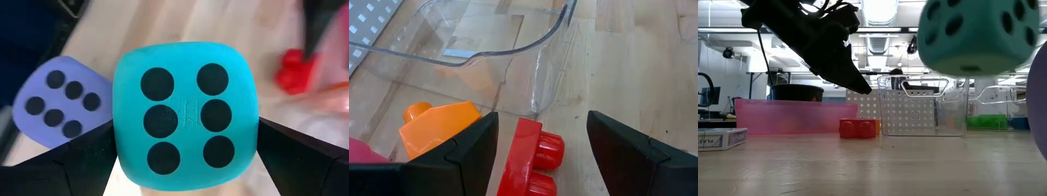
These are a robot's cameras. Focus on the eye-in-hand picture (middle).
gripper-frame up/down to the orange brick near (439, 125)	3 centimeters down
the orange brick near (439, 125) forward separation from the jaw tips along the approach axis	5 centimeters
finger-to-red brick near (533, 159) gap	5 centimeters
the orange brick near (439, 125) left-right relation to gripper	left
